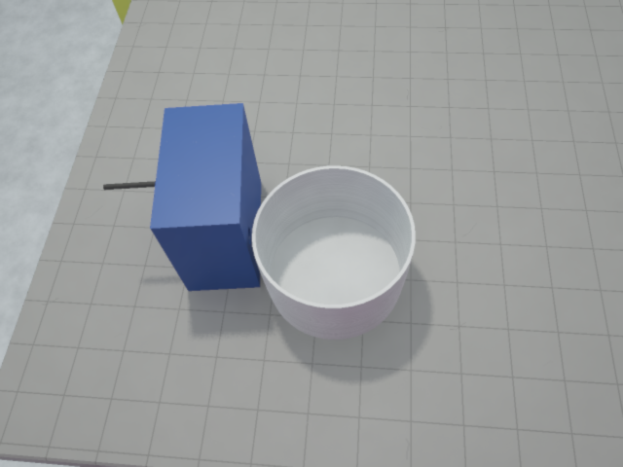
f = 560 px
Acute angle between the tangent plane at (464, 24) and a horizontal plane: 0°
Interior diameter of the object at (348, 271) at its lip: 11.8 centimeters
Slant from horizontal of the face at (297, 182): 88°
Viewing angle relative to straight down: 30°
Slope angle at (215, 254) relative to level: 90°
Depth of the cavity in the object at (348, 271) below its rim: 7.2 centimeters
